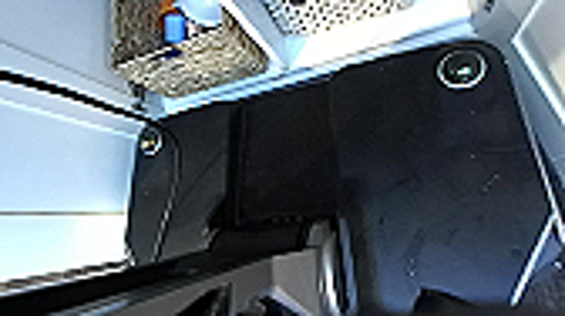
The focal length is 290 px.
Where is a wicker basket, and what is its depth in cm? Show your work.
Location: (220, 58)
Endpoints: (112, 44), (263, 56)
Size in pixels = √((263 − 112)² + (56 − 44)²) = 151 px
Physical size ≈ 36.4 cm
Depth = focal length × physical size / size in pixels = 290 × 36.4 / 151 = 69.9 cm
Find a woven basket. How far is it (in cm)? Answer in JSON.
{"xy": [307, 18], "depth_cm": 64.7}
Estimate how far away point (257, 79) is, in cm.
75.3
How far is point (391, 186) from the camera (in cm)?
39.4
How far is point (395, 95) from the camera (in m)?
0.424
